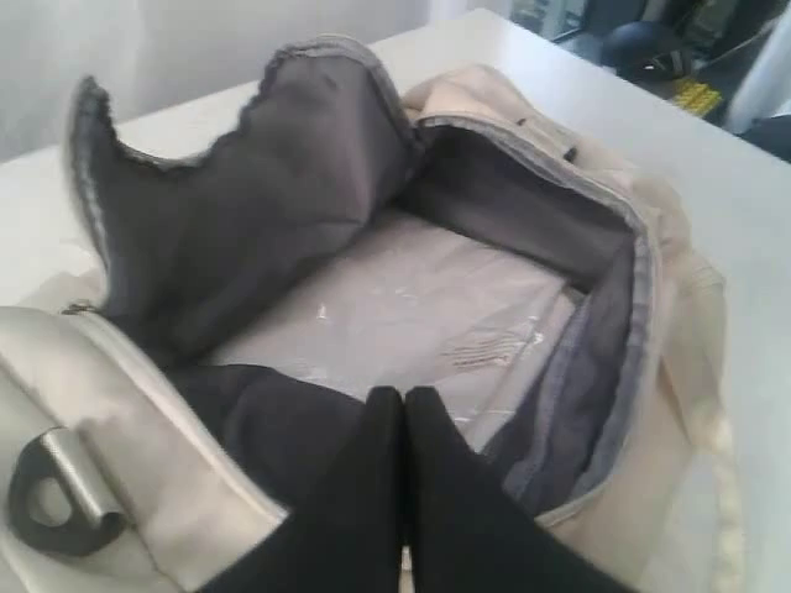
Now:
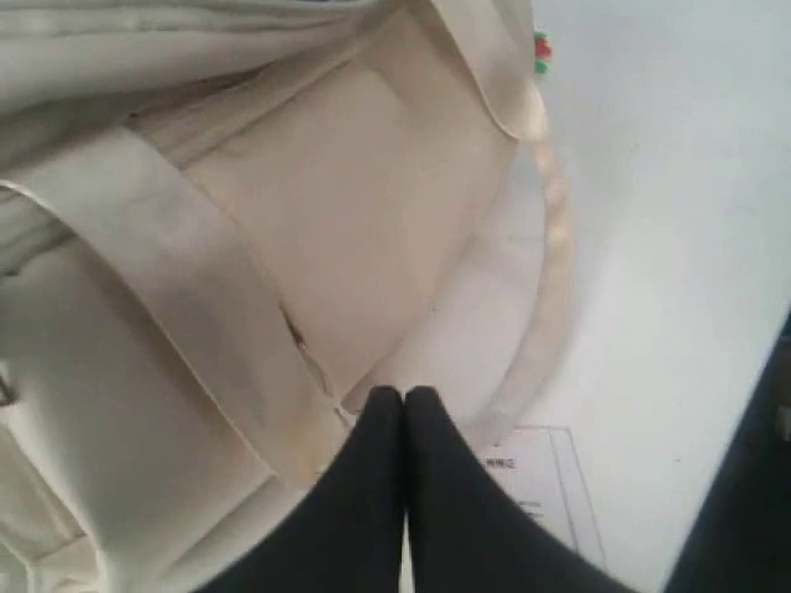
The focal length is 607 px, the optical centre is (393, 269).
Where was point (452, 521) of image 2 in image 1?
on the gripper
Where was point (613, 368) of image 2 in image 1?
out of view
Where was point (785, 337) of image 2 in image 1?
out of view
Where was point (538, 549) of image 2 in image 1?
on the gripper
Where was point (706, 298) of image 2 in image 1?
out of view
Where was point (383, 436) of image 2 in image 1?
on the gripper
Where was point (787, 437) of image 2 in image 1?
out of view
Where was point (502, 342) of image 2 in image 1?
out of view
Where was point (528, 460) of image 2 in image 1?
out of view
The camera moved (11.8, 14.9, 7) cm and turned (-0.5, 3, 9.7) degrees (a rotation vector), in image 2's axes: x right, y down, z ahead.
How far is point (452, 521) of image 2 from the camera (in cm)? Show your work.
In image 1: it moves with the camera, so can't triangulate
Estimated depth ≈ 7.3 cm
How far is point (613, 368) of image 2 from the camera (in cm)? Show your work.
In image 1: out of view, so can't triangulate
Estimated depth ≈ 27.8 cm
